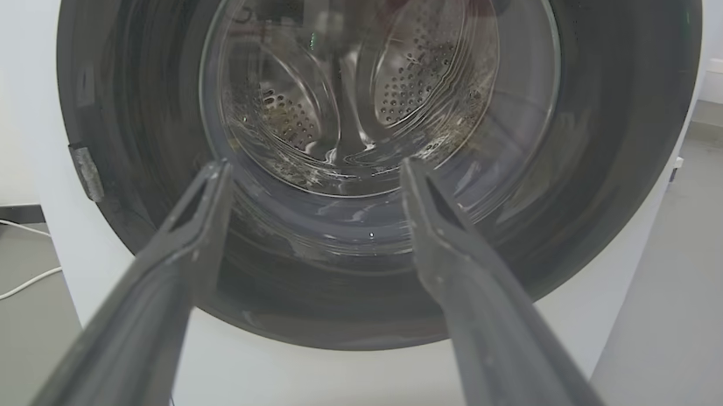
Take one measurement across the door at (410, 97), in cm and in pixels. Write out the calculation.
Physical size ≈ 48.6 cm
Edges: (59, 97), (691, 97)
Size in pixels = 691 − 59 = 632 px
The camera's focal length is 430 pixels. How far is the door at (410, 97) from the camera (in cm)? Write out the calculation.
Depth = focal length × physical size / size in pixels = 430 × 48.6 / 632 = 33.1 cm
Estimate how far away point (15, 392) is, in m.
0.65
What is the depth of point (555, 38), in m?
0.34
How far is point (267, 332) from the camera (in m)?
0.42
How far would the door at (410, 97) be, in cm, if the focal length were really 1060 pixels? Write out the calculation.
Depth = focal length × physical size / size in pixels = 1060 × 48.6 / 632 = 81.5 cm
